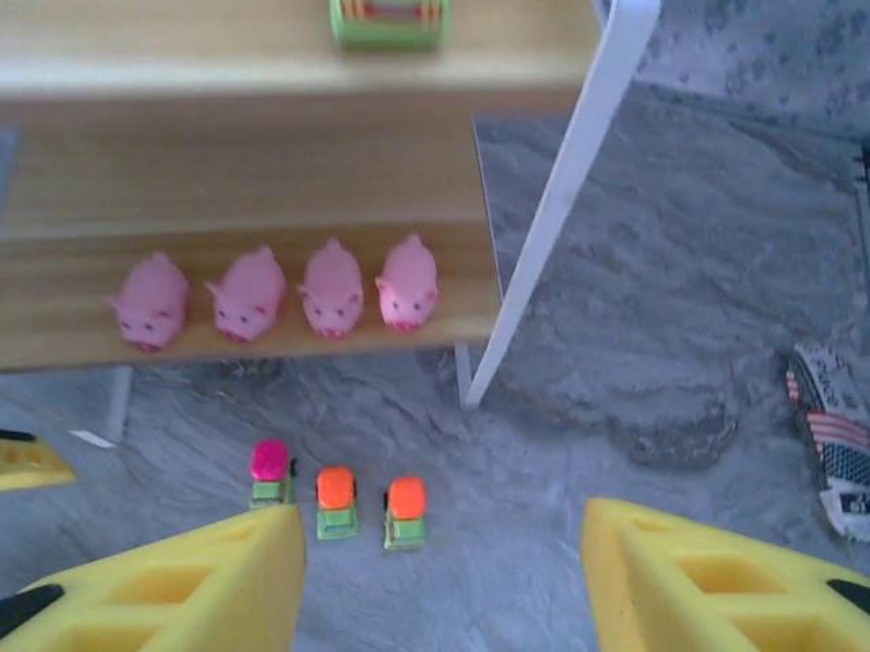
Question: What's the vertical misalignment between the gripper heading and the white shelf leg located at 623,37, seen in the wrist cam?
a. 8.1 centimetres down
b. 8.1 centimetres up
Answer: b

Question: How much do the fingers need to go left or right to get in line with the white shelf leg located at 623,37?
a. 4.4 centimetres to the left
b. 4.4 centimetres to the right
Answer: b

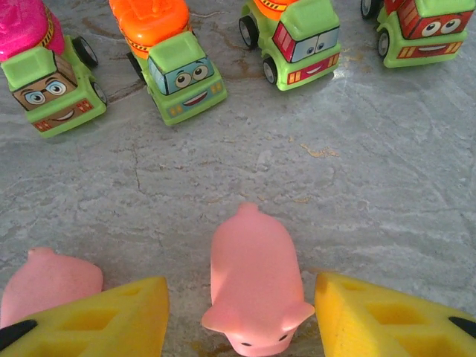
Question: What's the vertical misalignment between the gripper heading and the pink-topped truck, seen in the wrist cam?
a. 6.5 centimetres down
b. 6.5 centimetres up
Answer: b

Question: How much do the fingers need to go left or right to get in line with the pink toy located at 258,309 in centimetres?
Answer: 0.5 centimetres to the right

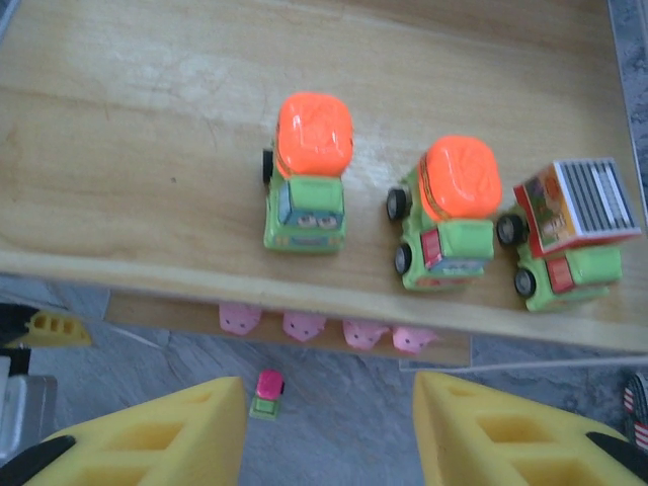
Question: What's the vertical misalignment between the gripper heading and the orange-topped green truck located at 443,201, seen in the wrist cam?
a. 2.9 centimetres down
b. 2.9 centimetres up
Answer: b

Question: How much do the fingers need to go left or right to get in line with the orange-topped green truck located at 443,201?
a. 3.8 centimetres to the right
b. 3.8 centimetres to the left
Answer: a

